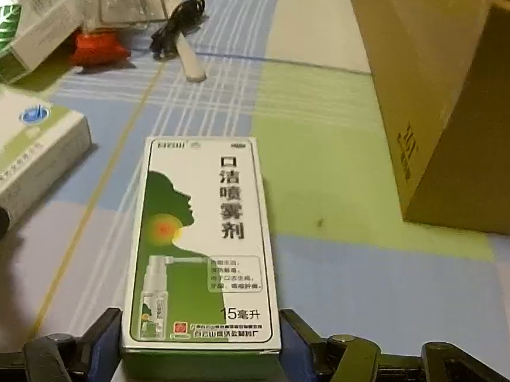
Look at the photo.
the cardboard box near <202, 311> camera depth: 5.3 inches
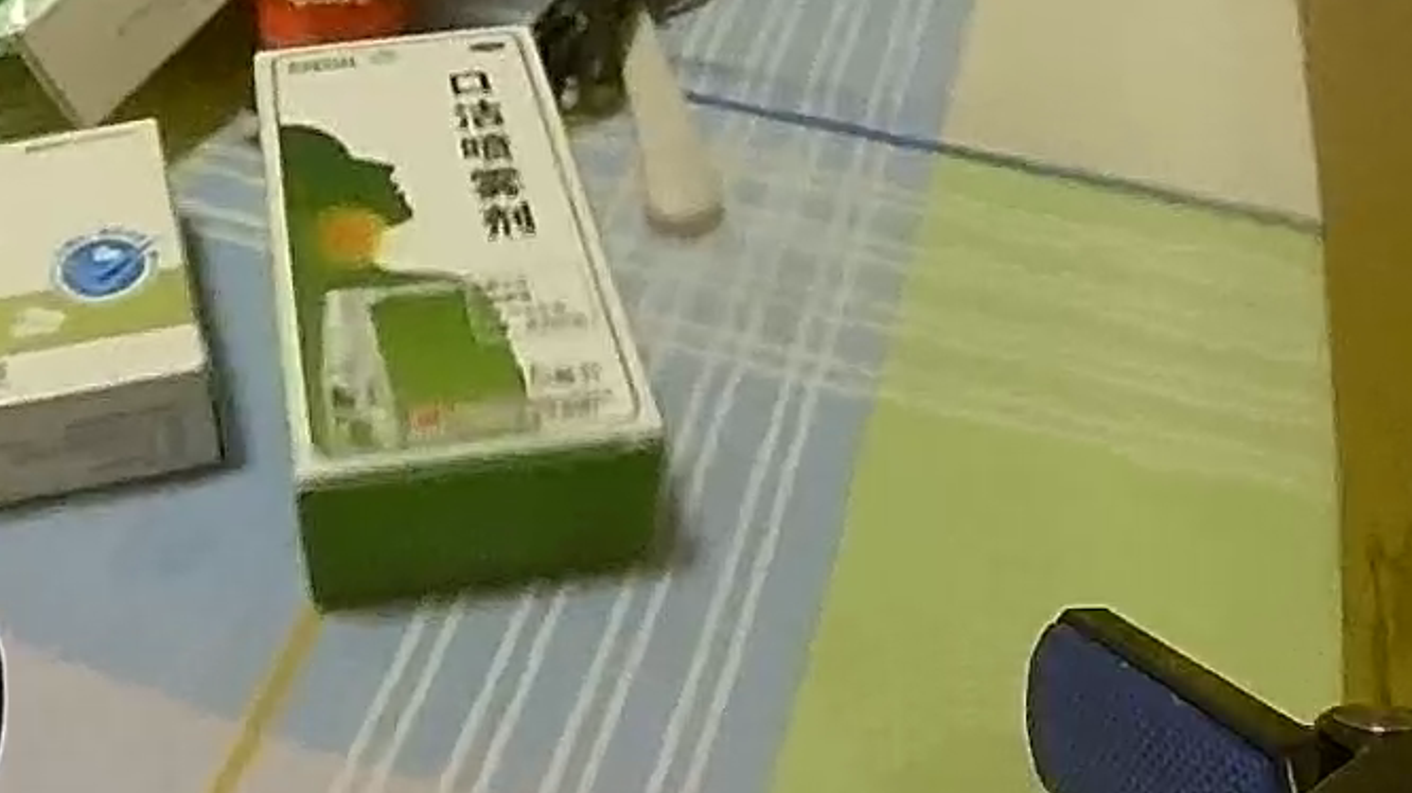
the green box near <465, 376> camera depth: 9.6 inches
